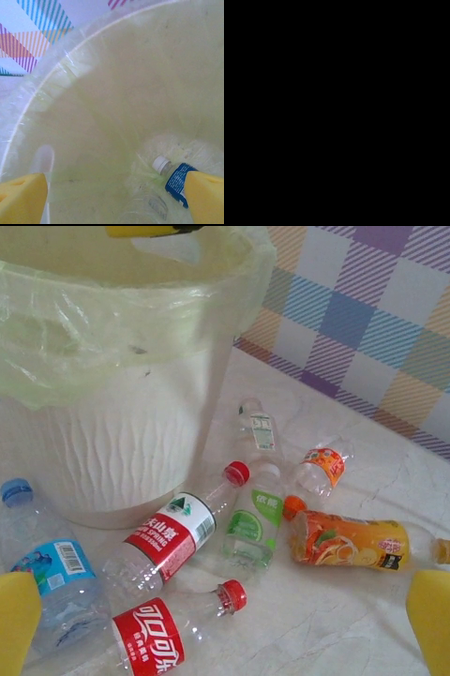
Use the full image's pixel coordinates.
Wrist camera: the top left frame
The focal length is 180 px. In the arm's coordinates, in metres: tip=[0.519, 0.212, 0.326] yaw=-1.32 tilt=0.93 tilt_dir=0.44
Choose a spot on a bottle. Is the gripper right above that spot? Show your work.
Bottle: pixel (177, 179)
Going straight down, the gripper lands at: (153, 194)
Gap right in the image ≈ 0.046 m
Gap up in the image ≈ 0.022 m
Image right, in the arm's axes = (cos(yaw), sin(yaw)) = (cos(-1.32), sin(-1.32)) = (0.248, -0.969)
Image up, in the arm's axes = (-sin(yaw), cos(yaw)) = (0.969, 0.248)
Move = gap right × image right + gap up × image up = 0.046 × (0.248, -0.969) + 0.022 × (0.969, 0.248) = (0.033, -0.039) m
Goal = tip + move = (0.519, 0.212) + (0.033, -0.039) = (0.552, 0.173) m
Length of the move = √(0.033² + (-0.039)²) = 0.051 m
Lined up (within 0.02 m)? 0.051 ≥ 0.02, so no
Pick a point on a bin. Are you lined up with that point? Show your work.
Bin: pixel (105, 93)
Going straight down, the gripper lands at: (153, 194)
Gap right in the image ≈ -0.029 m
Gap up in the image ≈ 0.100 m
Image right, in the arm's axes = (cos(yaw), sin(yaw)) = (cos(-1.32), sin(-1.32)) = (0.248, -0.969)
Image up, in the arm's axes = (-sin(yaw), cos(yaw)) = (0.969, 0.248)
Move = gap right × image right + gap up × image up = -0.029 × (0.248, -0.969) + 0.100 × (0.969, 0.248) = (0.090, 0.053) m
Goal = tip + move = (0.519, 0.212) + (0.090, 0.053) = (0.609, 0.265) m
Length of the move = √(0.090² + 0.053²) = 0.104 m
Lined up (within 0.02 m)? 0.104 ≥ 0.02, so no
